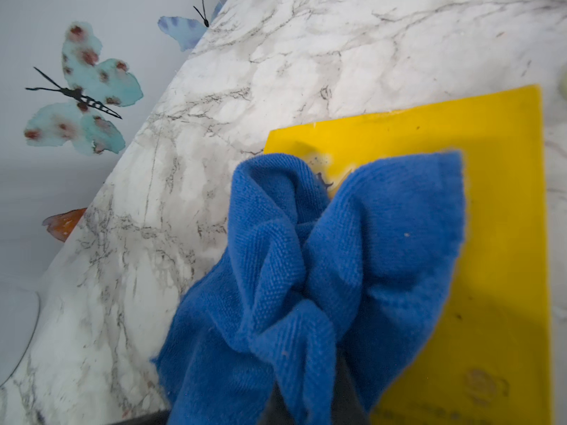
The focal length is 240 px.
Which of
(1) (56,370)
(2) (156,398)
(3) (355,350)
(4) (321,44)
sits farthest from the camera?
(1) (56,370)

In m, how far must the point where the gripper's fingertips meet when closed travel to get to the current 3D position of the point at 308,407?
0.03

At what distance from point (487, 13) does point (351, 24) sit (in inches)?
3.76

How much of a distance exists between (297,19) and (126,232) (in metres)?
0.26

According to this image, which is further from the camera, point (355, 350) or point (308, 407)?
point (355, 350)

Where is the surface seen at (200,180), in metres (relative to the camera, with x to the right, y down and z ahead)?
(-0.073, -0.027, 0.220)

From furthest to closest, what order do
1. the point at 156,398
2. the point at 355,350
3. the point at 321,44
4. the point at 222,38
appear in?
the point at 222,38 → the point at 321,44 → the point at 156,398 → the point at 355,350

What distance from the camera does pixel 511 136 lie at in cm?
8.5

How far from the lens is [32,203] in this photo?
34.0 centimetres

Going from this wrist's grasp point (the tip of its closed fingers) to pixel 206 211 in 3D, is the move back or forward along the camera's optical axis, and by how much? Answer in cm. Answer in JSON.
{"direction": "forward", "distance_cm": 10.5}

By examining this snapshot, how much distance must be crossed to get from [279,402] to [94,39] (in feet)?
1.42

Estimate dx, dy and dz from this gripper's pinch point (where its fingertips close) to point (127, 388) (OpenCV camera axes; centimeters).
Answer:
(-11.6, 6.3, 8.0)

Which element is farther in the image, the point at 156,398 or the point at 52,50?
the point at 52,50

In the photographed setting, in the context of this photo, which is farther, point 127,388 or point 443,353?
point 127,388

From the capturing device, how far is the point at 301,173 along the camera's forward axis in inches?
4.71

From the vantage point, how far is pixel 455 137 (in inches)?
3.83

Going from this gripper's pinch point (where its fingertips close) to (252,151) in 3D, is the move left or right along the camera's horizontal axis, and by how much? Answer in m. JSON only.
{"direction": "left", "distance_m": 0.034}

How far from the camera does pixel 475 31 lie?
13.3 centimetres

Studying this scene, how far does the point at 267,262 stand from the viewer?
0.289ft

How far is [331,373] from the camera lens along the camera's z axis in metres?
0.06

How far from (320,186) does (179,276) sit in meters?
0.13

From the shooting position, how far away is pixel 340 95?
0.557 ft

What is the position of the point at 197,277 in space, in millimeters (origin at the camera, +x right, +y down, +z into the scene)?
(-60, 43, 178)

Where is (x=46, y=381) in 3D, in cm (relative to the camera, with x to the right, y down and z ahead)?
(-20.5, 13.7, 22.8)

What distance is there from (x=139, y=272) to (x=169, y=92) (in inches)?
8.80

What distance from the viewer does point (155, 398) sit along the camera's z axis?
159 mm

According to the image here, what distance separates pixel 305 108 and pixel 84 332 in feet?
0.85
